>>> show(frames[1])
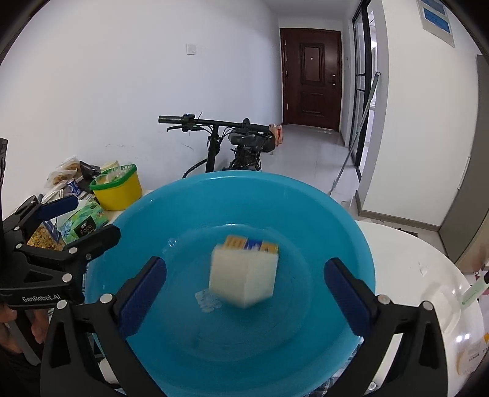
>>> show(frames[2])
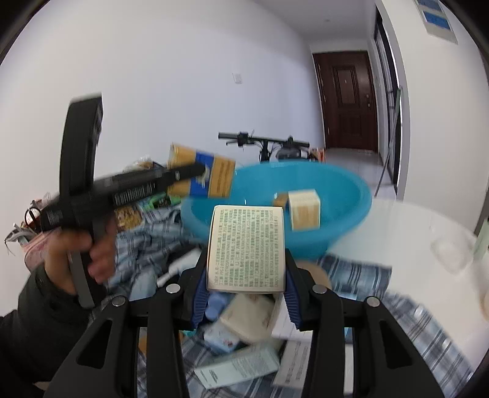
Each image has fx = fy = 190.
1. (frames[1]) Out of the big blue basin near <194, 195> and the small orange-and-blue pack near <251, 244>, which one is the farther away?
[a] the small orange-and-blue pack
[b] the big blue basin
b
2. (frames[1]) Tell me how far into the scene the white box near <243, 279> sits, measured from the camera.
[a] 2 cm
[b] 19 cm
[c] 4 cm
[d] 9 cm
b
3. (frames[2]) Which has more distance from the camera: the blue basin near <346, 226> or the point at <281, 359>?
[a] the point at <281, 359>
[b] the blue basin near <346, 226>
b
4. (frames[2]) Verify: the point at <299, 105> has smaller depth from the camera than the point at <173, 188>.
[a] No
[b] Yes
a
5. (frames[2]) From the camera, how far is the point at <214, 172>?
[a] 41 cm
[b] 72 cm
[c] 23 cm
c
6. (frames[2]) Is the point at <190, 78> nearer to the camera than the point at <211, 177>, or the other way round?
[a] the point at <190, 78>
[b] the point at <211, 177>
b
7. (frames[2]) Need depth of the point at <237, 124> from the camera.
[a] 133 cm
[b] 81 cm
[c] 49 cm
a
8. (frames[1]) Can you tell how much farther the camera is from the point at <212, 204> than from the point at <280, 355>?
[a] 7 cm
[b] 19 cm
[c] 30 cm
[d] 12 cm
b
